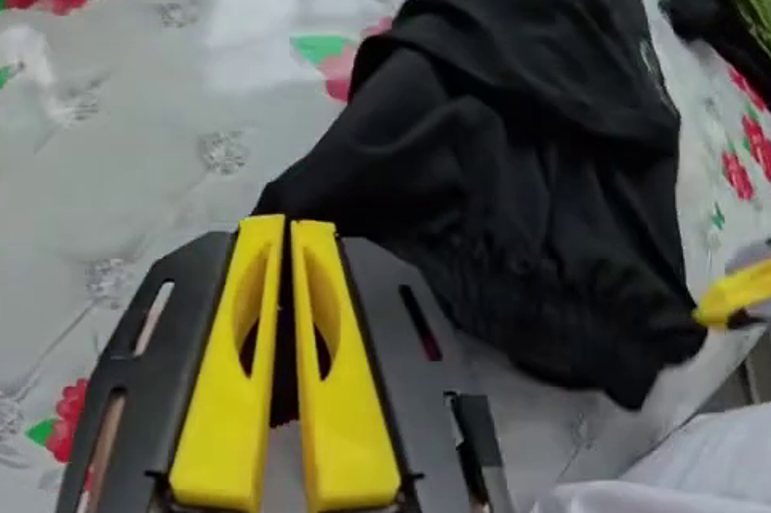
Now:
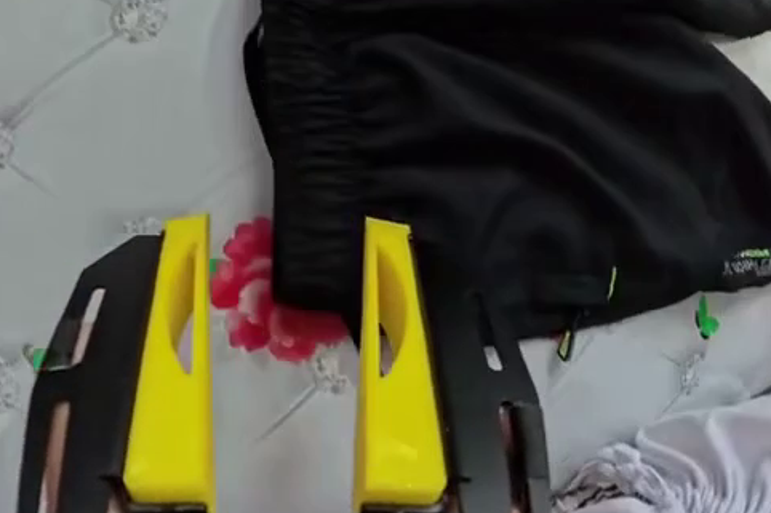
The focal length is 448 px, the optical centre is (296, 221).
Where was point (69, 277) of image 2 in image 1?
out of view
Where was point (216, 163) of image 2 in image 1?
[38, 336]
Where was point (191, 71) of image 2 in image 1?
[9, 259]
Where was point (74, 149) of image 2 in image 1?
out of view
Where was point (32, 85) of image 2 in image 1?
out of view
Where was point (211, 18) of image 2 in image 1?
[21, 209]
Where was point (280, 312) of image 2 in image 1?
hidden
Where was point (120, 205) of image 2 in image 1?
out of view
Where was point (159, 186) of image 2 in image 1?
out of view
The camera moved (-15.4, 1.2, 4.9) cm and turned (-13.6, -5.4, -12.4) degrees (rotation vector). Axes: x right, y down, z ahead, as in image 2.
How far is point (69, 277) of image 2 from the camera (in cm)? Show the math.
In image 1: out of view, so can't triangulate
Estimated depth ≈ 34.2 cm
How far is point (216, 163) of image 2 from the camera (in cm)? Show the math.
In image 1: (38, 336)
Lens distortion: too large to triangulate
Estimated depth ≈ 36.5 cm
